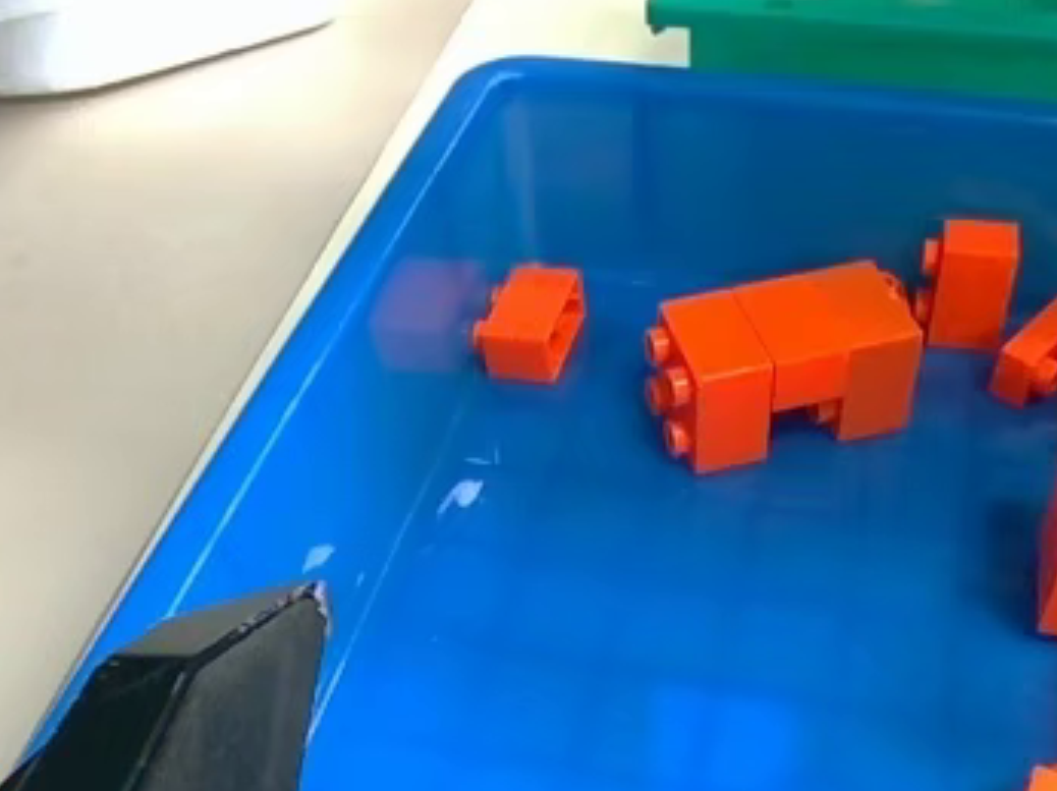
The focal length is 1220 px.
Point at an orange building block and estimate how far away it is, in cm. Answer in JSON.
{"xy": [526, 334], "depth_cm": 29.8}
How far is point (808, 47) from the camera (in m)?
0.297
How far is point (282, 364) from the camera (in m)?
0.239
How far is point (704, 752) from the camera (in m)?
0.237
